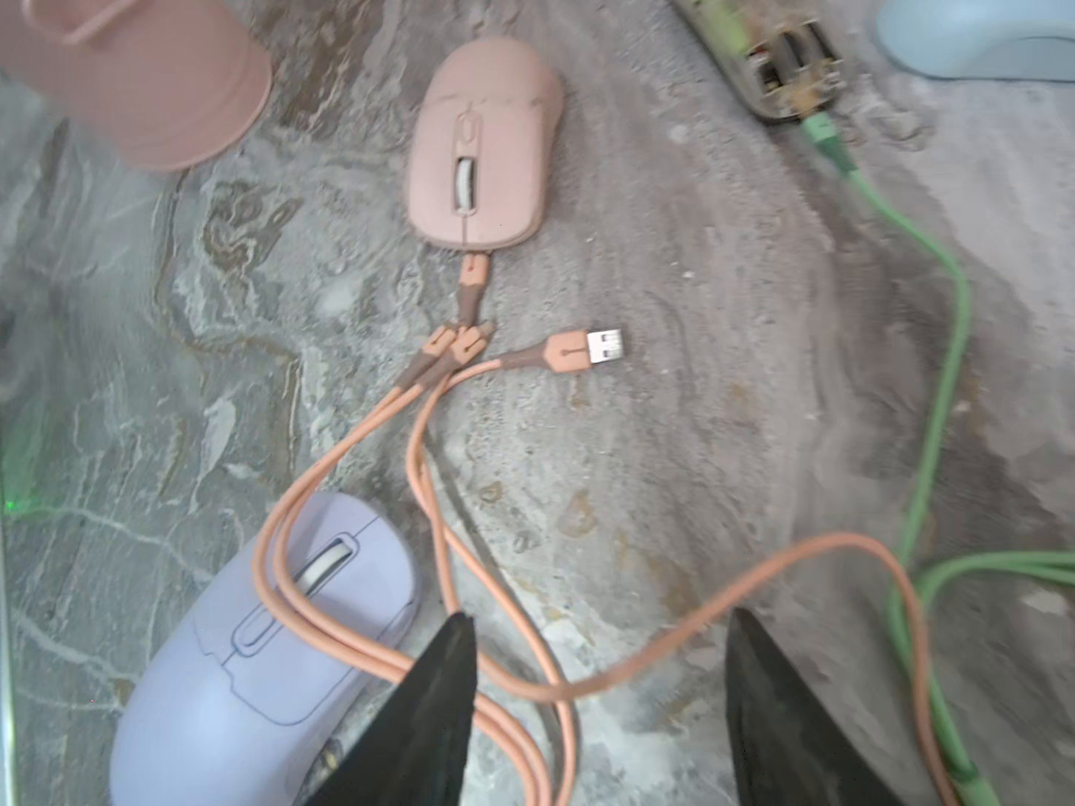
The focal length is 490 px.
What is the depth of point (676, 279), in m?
0.208
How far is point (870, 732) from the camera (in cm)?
15.2
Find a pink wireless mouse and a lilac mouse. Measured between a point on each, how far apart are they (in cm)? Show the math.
Pink wireless mouse: at (493, 106), depth: about 20.4 cm
Lilac mouse: at (237, 703), depth: about 13.6 cm
Difference across the image: about 19.5 cm
Depth difference = 20.4 - 13.6 = 6.8 cm
Straight-line distance = sqrt(difference across the image^2 + depth difference^2) = sqrt(19.5^2 + 6.8^2) = 20.7 cm
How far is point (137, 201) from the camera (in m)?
0.245
